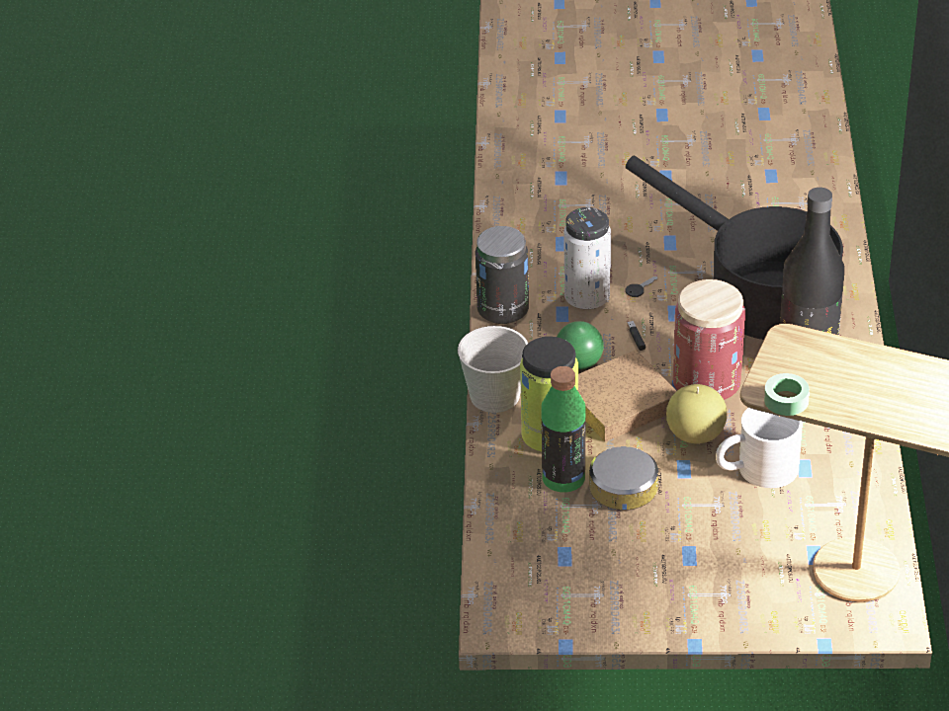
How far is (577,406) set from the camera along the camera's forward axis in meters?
3.017

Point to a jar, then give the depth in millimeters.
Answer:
[587,258], 3289 millimeters

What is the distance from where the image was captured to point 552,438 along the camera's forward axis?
3041 millimetres

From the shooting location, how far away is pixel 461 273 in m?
4.739

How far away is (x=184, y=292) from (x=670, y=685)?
1318 millimetres

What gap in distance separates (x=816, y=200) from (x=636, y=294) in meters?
0.406

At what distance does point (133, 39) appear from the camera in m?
5.363

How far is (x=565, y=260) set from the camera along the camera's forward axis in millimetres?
3317

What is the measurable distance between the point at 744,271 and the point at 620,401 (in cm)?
33.7

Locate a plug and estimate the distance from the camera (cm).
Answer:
[637,336], 329.7 cm

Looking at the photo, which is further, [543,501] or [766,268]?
[766,268]

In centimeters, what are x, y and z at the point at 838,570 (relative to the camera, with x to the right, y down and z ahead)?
(43.4, 25.6, 297.2)

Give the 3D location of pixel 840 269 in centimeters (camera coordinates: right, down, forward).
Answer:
(45.6, -10.8, 310.1)

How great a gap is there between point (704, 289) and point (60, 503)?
1.560m

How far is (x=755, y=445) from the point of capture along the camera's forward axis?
3053 millimetres

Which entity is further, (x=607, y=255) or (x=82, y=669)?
(x=82, y=669)

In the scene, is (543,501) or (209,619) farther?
(209,619)

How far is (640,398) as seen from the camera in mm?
3181

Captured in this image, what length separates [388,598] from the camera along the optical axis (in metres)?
4.112
